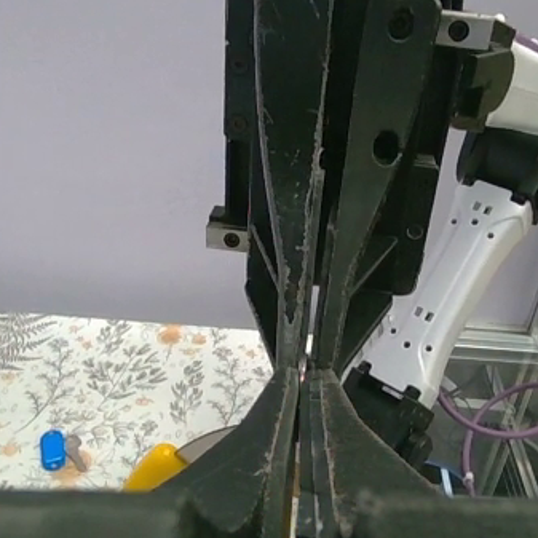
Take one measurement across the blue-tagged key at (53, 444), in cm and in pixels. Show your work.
Real size ≈ 4.1 cm
Opposite edges: (53, 430), (53, 470)
Size in pixels = 470 - 430 = 40 px
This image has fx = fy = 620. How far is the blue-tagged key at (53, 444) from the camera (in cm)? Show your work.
Depth = focal length · real size / size in pixels = 620 · 4.1 / 40 = 63.5 cm
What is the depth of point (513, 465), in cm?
66.1
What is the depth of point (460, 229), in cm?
52.4
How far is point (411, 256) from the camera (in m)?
0.215
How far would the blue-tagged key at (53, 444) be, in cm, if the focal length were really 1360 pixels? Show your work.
Depth = focal length · real size / size in pixels = 1360 · 4.1 / 40 = 139.4 cm
